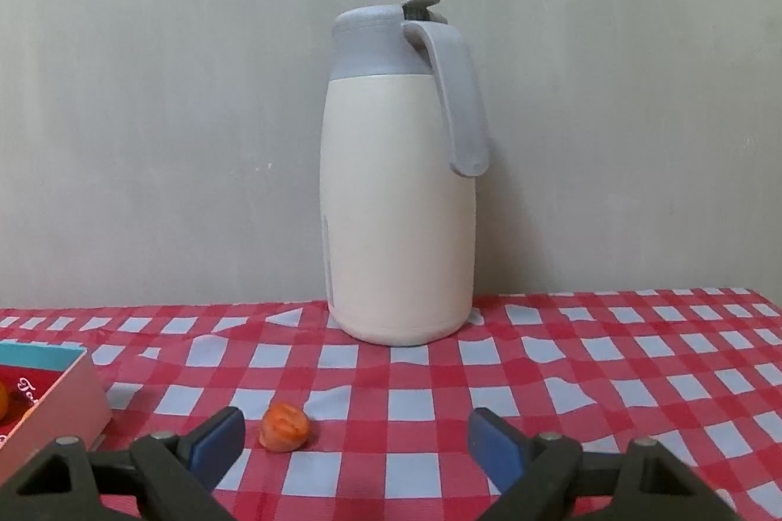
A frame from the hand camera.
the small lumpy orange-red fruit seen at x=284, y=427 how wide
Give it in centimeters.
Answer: About 3.2 centimeters.
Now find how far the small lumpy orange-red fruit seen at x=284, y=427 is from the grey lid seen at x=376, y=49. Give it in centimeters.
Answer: They're about 25.2 centimeters apart.
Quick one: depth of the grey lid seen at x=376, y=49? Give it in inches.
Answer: The grey lid seen at x=376, y=49 sits about 10.4 inches away.
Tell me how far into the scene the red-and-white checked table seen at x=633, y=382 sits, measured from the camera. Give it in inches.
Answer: I'd estimate 10.8 inches.
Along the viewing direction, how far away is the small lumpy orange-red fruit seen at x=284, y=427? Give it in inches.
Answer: 9.5 inches, roughly.
